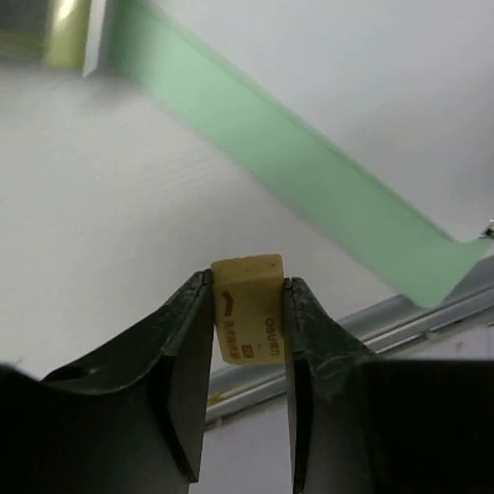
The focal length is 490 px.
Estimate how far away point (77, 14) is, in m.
0.181
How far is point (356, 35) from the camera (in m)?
0.259
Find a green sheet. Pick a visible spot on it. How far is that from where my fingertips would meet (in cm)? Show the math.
Where the fingertips would meet: at (249, 286), depth: about 14.9 cm
Green sheet: at (195, 84), depth: about 25.9 cm
Forward = object depth - fingertip depth = 25.9 - 14.9 = 11.0 cm
Right of the fingertips: about -3.3 cm
Down from the fingertips: about -9.6 cm
Distance = sqrt(forward^2 + right^2 + down^2) = sqrt(11.0^2 + (-3.3)^2 + (-9.6)^2) = 15.0 cm
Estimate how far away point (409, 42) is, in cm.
26.3
